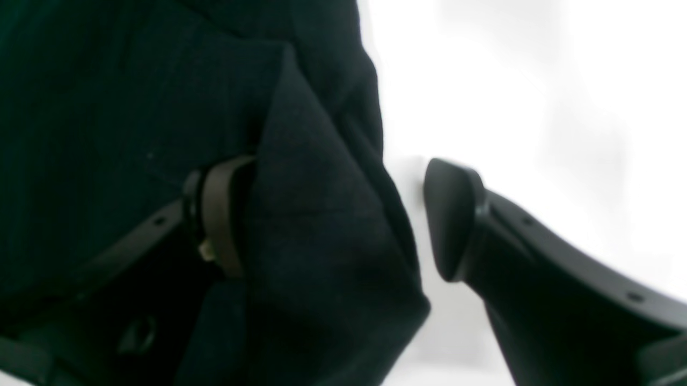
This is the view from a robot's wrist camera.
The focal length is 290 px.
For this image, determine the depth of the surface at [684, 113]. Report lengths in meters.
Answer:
0.132 m
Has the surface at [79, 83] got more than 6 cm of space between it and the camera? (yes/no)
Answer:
yes
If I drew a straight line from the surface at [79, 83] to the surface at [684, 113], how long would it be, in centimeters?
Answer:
27.9 cm
